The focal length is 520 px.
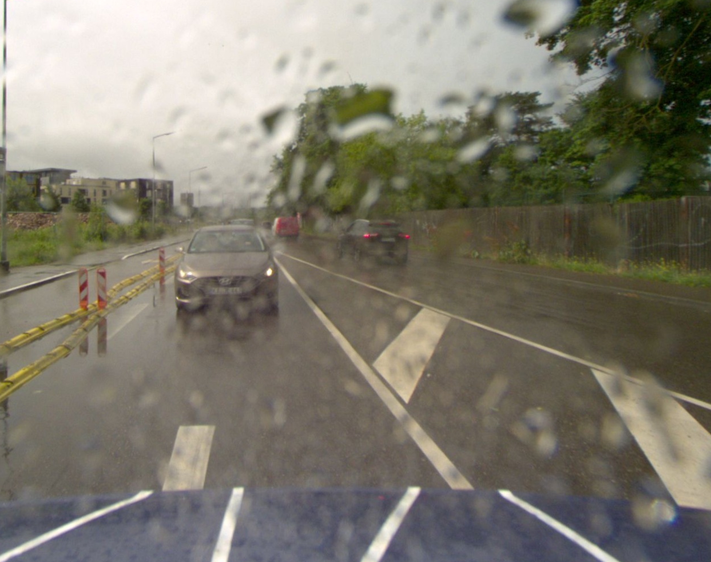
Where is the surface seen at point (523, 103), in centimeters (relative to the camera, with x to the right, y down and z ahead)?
(2312, -2594, 8064)

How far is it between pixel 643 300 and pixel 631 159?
64.5 metres

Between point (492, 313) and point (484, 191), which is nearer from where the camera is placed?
point (492, 313)

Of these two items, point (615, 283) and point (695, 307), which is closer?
point (695, 307)

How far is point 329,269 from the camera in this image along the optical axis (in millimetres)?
17618

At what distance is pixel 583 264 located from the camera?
17.8 m

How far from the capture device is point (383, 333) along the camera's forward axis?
795 cm

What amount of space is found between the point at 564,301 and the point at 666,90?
8.80 meters

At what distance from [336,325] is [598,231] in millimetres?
11602

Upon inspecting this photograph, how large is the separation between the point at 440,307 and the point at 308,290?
300 centimetres

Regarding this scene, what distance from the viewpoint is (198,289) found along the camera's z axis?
8.09 metres

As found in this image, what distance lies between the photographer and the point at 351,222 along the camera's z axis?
4147 cm

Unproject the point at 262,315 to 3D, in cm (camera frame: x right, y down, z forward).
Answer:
(-170, 60, 904)

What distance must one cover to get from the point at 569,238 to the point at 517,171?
180 ft

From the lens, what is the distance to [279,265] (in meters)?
18.2

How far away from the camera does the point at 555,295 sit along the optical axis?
19142mm

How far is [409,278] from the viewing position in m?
15.7

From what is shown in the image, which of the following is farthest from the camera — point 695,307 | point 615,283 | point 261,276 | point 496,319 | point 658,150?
point 658,150

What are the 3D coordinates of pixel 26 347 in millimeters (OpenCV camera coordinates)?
(-4324, 906, 6176)

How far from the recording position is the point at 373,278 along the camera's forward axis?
51.0 ft

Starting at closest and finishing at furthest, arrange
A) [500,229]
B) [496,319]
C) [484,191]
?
1. [496,319]
2. [500,229]
3. [484,191]

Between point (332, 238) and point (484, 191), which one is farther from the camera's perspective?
point (484, 191)

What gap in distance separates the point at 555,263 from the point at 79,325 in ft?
49.4
